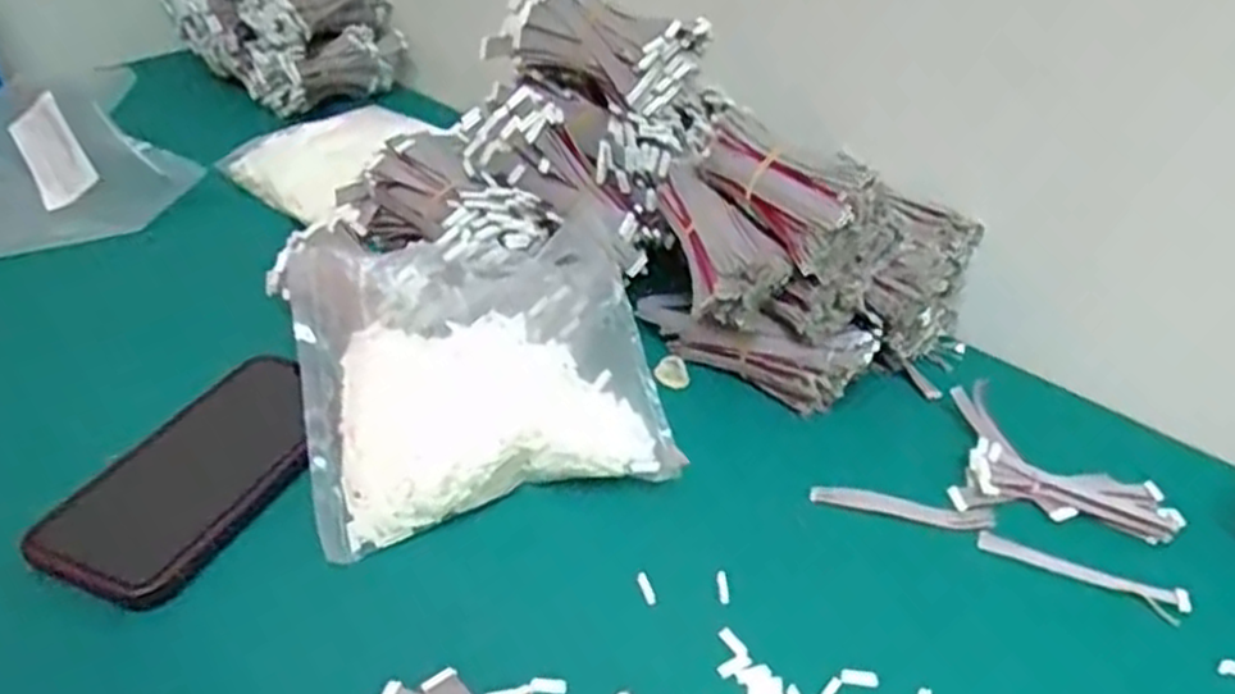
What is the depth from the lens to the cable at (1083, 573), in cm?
43.0
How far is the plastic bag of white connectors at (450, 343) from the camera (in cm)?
47.7
